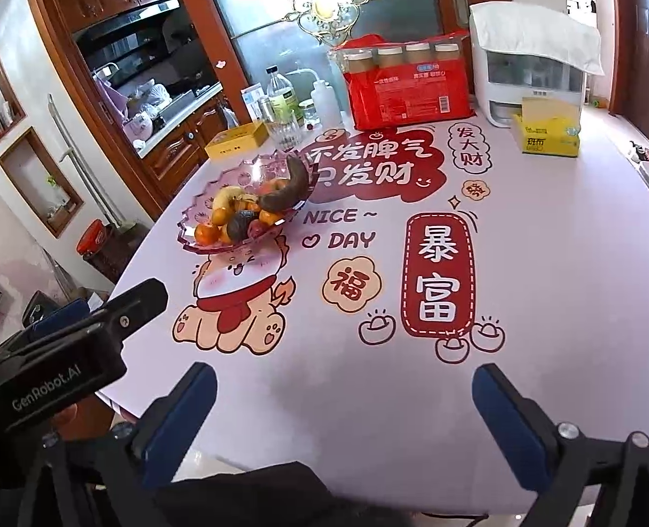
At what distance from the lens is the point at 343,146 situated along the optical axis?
26.15 inches

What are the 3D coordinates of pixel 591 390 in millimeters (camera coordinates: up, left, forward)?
(-137, -291, 214)

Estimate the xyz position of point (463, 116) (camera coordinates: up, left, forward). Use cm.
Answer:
(36.1, -32.9, 62.1)

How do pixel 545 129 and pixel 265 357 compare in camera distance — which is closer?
pixel 265 357

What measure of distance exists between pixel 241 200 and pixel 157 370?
33.2 centimetres

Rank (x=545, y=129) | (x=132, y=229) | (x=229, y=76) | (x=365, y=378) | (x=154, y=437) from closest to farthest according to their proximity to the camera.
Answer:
1. (x=154, y=437)
2. (x=365, y=378)
3. (x=545, y=129)
4. (x=229, y=76)
5. (x=132, y=229)

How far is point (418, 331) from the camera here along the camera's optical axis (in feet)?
1.104

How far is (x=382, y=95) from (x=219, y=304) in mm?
555

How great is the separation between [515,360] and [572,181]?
0.381 meters

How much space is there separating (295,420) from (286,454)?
42 mm

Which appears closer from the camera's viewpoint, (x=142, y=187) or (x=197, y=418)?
(x=197, y=418)

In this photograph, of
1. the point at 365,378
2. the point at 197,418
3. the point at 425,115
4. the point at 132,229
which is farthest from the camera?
the point at 132,229

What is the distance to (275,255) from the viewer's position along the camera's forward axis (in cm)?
49.0

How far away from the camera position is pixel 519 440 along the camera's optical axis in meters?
0.071

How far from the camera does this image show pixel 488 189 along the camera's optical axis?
0.451m

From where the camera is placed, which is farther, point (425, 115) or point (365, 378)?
point (425, 115)

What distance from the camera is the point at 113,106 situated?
1.062 metres

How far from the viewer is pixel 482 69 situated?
1.582ft

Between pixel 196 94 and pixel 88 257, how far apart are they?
1.301 m

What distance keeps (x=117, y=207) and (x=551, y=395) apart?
193.3cm

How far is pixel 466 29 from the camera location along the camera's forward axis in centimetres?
53.8

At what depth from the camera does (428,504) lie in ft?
0.690

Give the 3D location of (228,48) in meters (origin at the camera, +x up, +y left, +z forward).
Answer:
(0.656, 0.304, 0.724)
